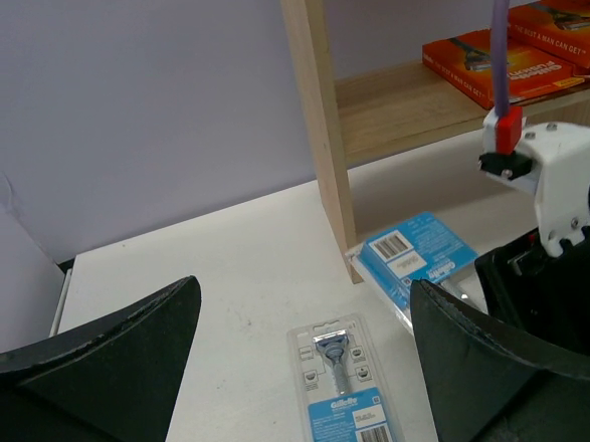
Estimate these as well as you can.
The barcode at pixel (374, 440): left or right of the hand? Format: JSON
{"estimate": "right"}
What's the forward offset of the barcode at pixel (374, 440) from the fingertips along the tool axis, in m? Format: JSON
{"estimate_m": 0.013}
